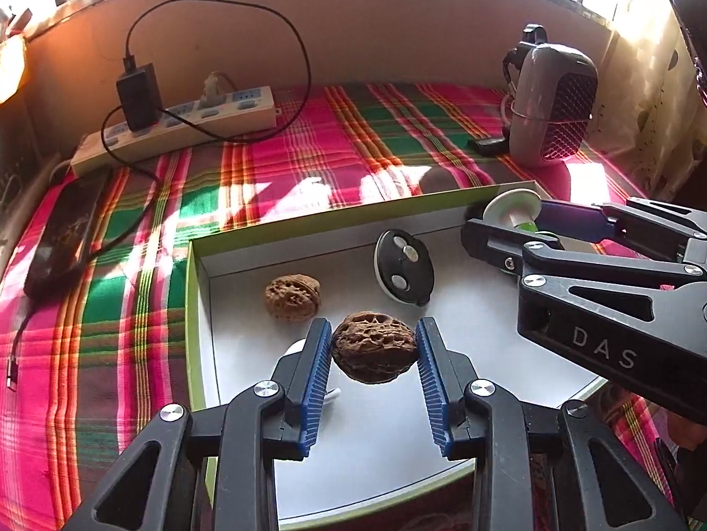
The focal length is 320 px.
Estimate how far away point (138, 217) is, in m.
0.21
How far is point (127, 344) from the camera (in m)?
0.14
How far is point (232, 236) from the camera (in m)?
0.16
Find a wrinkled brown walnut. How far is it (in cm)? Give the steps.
Location: (373, 348)
Edge pixels: (332, 347), (416, 347)
Size in pixels = 416 - 332 = 84 px
Physical size ~ 2.9 cm
Depth = focal length * physical size / size in pixels = 320 * 2.9 / 84 = 11.0 cm
